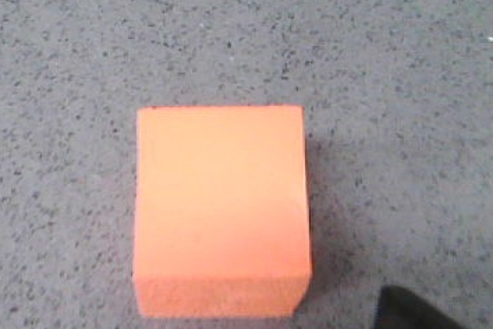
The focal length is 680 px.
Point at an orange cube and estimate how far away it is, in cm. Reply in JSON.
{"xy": [222, 229], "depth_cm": 22.7}
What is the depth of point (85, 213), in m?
0.296
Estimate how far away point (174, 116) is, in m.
0.246
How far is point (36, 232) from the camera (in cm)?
29.4
